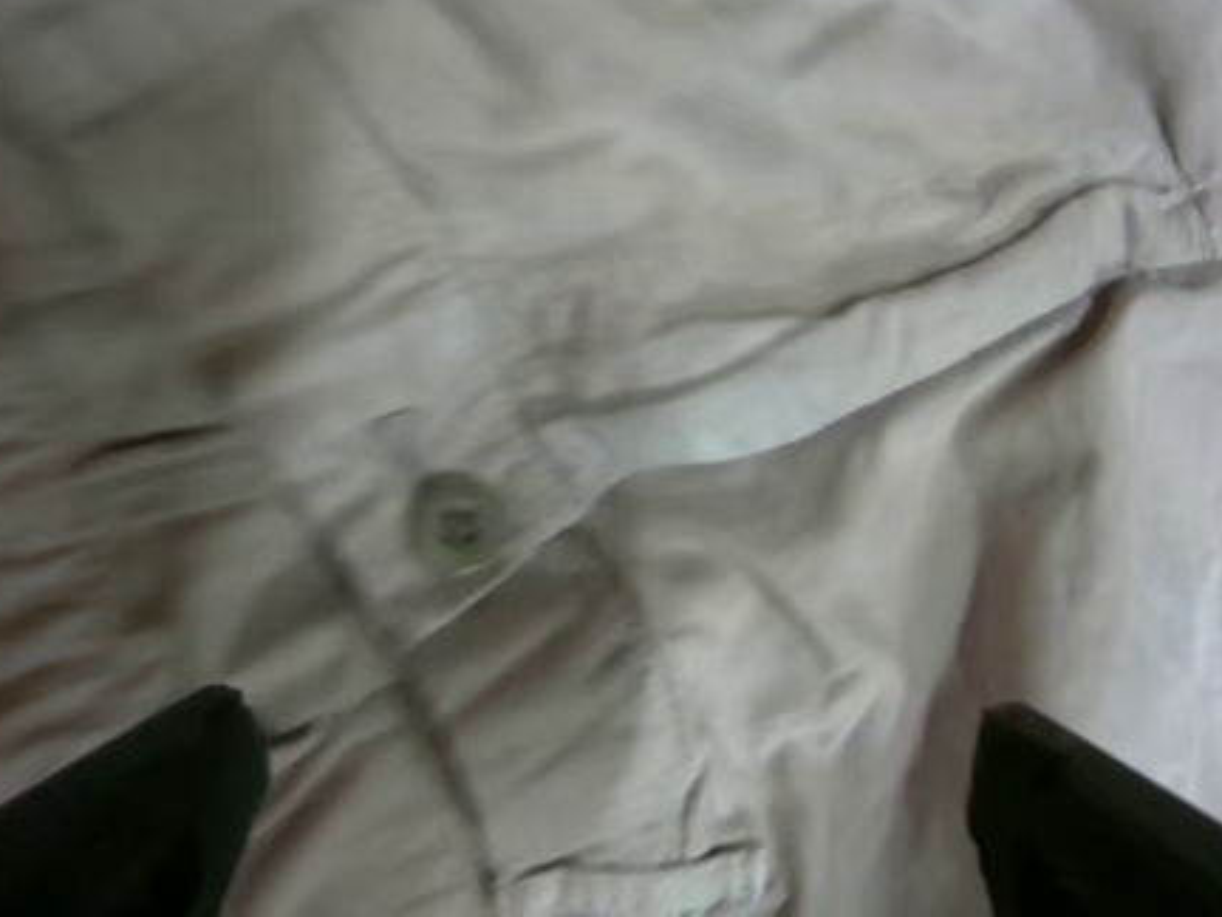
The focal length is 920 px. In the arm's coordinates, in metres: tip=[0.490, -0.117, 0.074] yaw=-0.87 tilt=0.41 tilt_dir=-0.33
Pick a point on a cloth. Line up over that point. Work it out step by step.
Cloth: pixel (900, 241)
Going straight down, the gripper lands at: (459, 493)
Gap right in the image ≈ 0.093 m
Gap up in the image ≈ 0.043 m
Image right, in the arm's axes = (cos(yaw), sin(yaw)) = (cos(-0.87), sin(-0.87)) = (0.645, -0.764)
Image up, in the arm's axes = (-sin(yaw), cos(yaw)) = (0.764, 0.645)
Move = gap right · image right + gap up · image up = 0.093 · (0.645, -0.764) + 0.043 · (0.764, 0.645) = (0.093, -0.043) m
Goal = tip + move = (0.490, -0.117) + (0.093, -0.043) = (0.583, -0.160) m
Distance to move = √(0.093² + (-0.043)²) = 0.102 m
Lined up already (within 0.02 m)? 0.102 ≥ 0.02, so no
